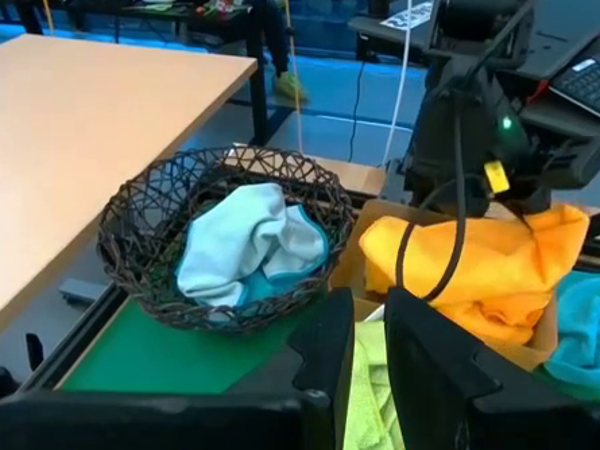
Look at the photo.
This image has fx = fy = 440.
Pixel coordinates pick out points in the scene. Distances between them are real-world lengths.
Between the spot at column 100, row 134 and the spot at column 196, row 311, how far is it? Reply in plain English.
In the real scene, the spot at column 196, row 311 and the spot at column 100, row 134 are separated by 57.6 cm, point to point.

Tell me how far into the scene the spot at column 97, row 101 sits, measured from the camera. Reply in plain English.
Measured from the camera, the spot at column 97, row 101 is 97.1 cm away.

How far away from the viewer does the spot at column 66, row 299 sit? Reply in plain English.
The distance from the camera to the spot at column 66, row 299 is 162.0 cm.

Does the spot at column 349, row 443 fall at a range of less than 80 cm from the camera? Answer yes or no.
Yes

